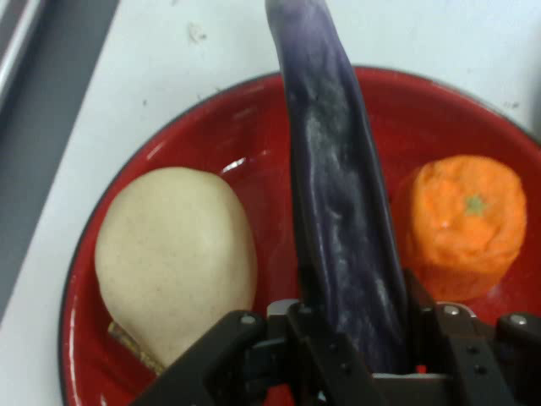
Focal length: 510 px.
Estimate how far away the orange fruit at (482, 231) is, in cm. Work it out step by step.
Actual size ≈ 4.7 cm
Endpoints: (408, 218), (524, 239)
Apparent size = √((524 - 408)² + (239 - 218)²) = 118 px
Distance = focal length × actual size / apparent size = 510 × 4.7 / 118 = 20.3 cm
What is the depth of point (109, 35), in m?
0.33
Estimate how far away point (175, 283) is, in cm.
20.2
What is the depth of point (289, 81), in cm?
17.3
